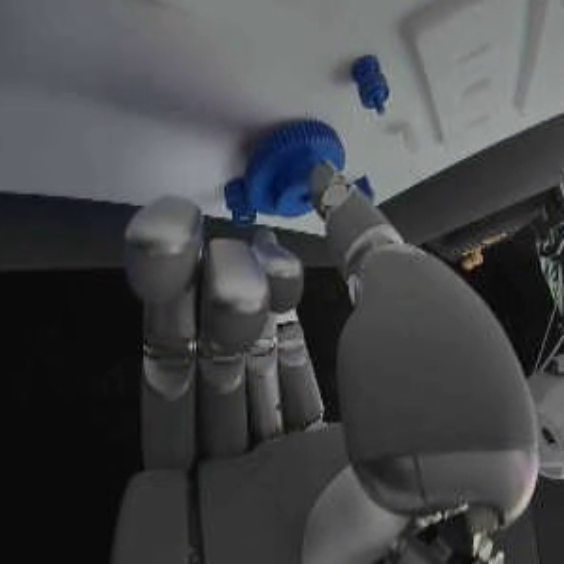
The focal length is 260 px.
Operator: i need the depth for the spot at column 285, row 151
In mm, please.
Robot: 121
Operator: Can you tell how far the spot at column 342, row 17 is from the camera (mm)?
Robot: 71
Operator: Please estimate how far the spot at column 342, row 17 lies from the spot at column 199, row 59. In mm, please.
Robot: 53
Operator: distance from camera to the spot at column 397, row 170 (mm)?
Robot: 190
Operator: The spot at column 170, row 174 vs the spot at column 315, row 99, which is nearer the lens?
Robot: spot at column 315, row 99
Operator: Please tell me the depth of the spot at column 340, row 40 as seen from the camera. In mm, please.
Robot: 80
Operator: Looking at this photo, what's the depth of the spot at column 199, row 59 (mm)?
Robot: 78
